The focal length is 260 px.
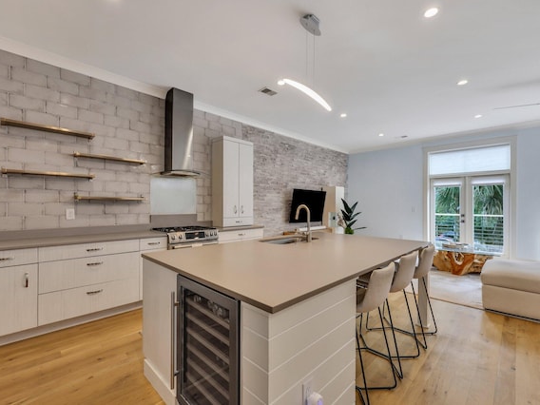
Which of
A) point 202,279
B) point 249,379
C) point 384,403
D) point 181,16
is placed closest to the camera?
point 249,379

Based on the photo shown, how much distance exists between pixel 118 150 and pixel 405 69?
3.54 metres

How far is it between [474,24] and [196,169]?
3494mm

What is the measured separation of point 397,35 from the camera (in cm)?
236

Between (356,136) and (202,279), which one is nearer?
(202,279)

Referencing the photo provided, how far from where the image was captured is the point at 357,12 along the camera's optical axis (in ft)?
6.84

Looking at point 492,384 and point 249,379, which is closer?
point 249,379

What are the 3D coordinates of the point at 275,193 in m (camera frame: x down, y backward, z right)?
(-0.18, -5.23, 0.10)

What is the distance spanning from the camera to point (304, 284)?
117 centimetres

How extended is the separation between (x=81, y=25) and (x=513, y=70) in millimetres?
4510

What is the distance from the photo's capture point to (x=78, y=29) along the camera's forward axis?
2.28 m

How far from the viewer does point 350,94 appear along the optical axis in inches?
143

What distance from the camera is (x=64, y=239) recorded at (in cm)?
256

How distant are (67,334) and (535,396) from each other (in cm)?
372

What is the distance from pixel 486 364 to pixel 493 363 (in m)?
0.07

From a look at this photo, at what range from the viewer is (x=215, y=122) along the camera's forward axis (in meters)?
4.19

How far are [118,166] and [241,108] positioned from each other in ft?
6.69

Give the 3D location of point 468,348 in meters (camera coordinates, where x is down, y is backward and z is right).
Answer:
(1.28, -2.30, 1.74)

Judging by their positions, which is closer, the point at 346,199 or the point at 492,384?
the point at 492,384

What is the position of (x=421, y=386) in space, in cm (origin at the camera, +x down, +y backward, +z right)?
(127, -181, 105)

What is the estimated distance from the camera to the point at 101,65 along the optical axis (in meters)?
2.87

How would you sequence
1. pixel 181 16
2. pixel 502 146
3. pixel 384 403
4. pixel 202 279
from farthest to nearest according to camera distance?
1. pixel 502 146
2. pixel 181 16
3. pixel 384 403
4. pixel 202 279

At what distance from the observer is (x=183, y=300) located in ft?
4.77
